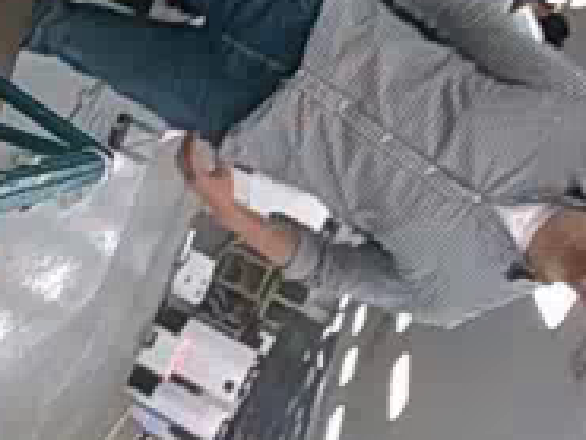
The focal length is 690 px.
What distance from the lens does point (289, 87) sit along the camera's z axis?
120.4 centimetres

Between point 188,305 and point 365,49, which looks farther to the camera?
point 188,305

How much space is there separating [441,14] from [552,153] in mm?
284

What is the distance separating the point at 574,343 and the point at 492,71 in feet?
11.496

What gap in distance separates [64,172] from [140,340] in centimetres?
661.9

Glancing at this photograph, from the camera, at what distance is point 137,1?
6.662ft

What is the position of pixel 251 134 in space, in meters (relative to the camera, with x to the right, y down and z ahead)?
(-0.078, -0.154, 1.243)

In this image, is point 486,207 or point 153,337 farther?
point 153,337

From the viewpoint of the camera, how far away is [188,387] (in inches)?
269.62

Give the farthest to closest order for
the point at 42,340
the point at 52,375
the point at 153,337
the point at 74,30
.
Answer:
the point at 153,337 > the point at 52,375 > the point at 42,340 > the point at 74,30

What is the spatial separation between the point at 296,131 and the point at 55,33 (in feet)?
1.711

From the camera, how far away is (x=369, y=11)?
1204 millimetres

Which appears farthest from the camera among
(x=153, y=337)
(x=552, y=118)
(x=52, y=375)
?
(x=153, y=337)

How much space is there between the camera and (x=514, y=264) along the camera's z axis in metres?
1.221

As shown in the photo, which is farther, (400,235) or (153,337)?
(153,337)

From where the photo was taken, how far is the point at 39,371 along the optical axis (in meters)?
4.102

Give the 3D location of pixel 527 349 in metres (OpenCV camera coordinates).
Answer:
(1.518, 0.863, 4.876)

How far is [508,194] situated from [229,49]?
531 mm

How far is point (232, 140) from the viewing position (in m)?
1.263

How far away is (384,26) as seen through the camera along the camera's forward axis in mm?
1191

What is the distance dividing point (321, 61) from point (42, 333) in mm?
3143

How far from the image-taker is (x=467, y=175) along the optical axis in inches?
46.47

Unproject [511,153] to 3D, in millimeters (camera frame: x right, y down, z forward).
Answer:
(338, -106, 1160)
